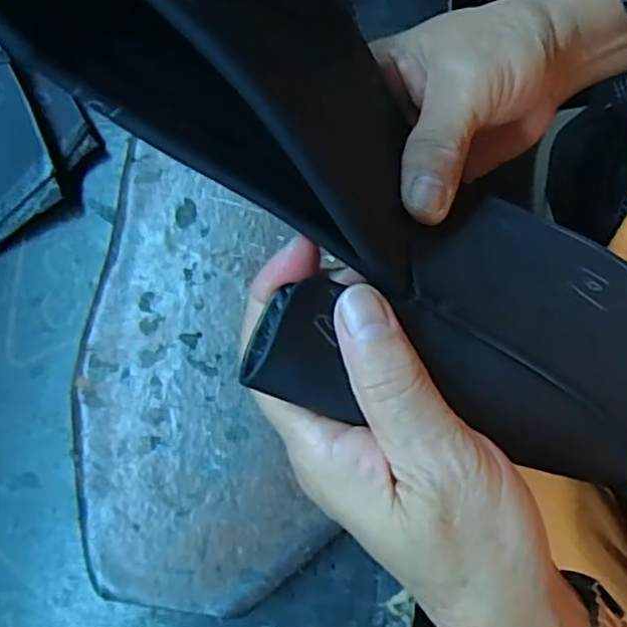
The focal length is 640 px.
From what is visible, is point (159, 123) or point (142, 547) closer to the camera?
point (159, 123)

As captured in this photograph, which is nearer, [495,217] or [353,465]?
[353,465]

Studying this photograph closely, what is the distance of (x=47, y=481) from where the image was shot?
334mm

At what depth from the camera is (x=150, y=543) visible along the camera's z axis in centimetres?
30.1

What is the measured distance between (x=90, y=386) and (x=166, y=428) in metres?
0.040

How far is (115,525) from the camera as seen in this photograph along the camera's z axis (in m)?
0.304

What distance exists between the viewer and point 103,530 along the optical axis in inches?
12.00

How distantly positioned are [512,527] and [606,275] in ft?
0.324

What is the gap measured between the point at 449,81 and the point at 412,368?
0.110 metres

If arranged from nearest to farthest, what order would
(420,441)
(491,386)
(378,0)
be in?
(420,441) → (491,386) → (378,0)

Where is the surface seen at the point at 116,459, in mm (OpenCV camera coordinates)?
(-85, 65, 309)

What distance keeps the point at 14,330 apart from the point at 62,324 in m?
0.024

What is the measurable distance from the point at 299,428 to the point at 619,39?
0.217 meters

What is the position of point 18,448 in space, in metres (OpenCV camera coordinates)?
(-0.137, 0.063, 0.337)

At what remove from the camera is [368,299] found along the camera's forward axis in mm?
188

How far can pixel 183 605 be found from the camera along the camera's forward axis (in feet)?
0.972

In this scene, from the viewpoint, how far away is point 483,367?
20.3 centimetres

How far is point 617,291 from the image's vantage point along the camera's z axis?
0.717 feet

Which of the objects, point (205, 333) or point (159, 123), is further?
point (205, 333)

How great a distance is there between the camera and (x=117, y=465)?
30.8 centimetres

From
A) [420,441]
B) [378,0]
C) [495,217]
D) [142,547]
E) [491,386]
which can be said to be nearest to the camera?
[420,441]

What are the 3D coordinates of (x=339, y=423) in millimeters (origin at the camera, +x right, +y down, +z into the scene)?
(9, 33, 196)

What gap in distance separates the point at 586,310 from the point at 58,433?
0.838 ft
